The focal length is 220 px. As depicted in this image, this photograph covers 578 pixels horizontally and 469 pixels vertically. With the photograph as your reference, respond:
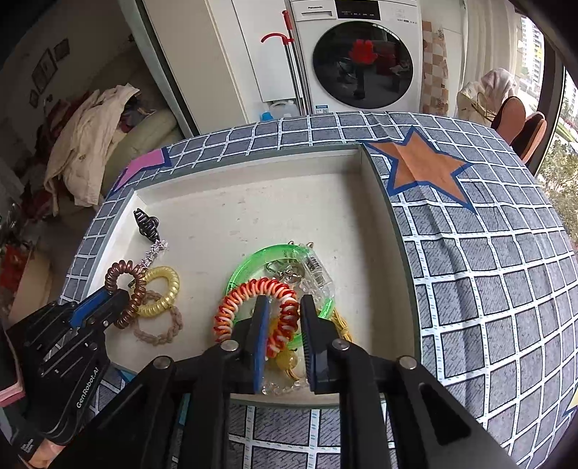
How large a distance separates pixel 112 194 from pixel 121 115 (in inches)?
31.83

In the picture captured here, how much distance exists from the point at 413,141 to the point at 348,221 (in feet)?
0.575

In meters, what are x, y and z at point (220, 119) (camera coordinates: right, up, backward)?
(-0.313, 0.535, -0.904)

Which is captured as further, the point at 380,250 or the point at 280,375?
the point at 380,250

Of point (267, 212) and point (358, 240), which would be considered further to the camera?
point (267, 212)

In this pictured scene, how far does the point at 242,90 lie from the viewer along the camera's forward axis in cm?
83.2

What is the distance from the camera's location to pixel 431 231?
171 mm

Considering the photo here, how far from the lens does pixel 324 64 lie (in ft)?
2.764

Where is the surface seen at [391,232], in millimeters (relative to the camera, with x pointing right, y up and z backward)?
(71, 2, -144)

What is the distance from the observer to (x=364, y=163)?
0.203m

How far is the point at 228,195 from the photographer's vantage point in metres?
0.238

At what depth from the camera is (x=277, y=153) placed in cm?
22.0

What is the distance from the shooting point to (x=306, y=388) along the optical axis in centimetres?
11.8

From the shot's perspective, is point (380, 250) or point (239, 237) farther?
point (239, 237)

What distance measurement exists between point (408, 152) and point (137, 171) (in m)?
0.469

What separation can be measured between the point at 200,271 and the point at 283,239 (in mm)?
79

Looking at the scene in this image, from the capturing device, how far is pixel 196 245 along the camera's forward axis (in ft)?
0.668
